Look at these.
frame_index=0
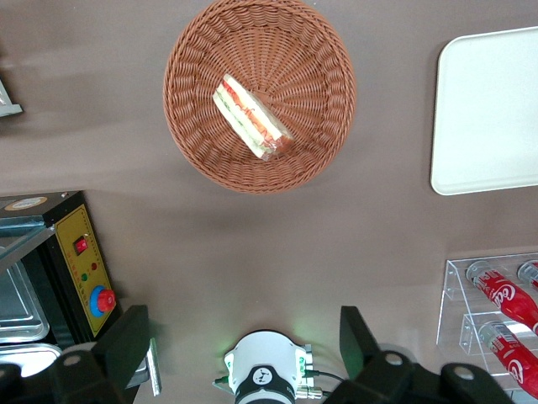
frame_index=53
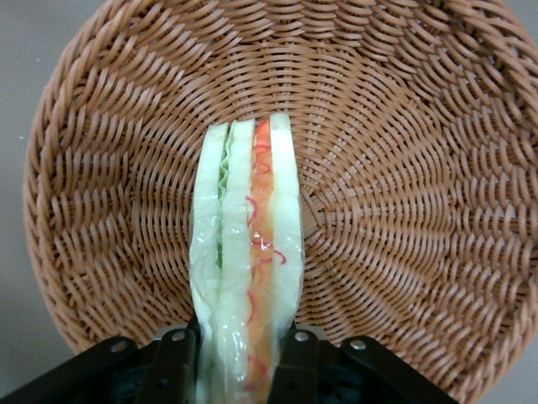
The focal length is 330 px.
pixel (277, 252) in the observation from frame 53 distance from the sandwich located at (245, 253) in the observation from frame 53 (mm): 13
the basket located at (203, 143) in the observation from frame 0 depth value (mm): 549
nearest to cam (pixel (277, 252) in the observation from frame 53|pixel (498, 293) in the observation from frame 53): pixel (277, 252) in the observation from frame 53
